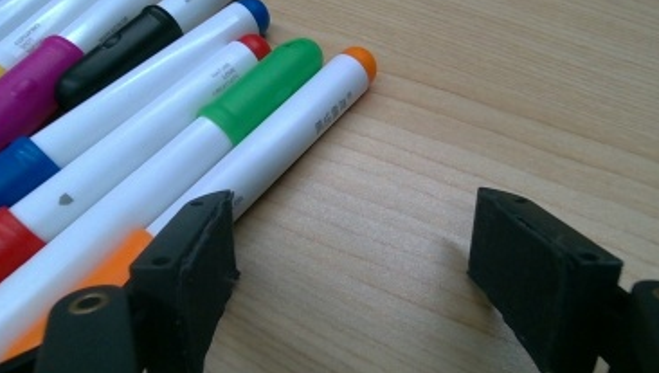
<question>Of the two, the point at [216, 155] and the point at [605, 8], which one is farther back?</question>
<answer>the point at [605, 8]</answer>
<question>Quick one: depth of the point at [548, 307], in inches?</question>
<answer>roughly 2.6 inches</answer>
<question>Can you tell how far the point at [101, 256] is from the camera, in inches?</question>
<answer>roughly 3.3 inches</answer>
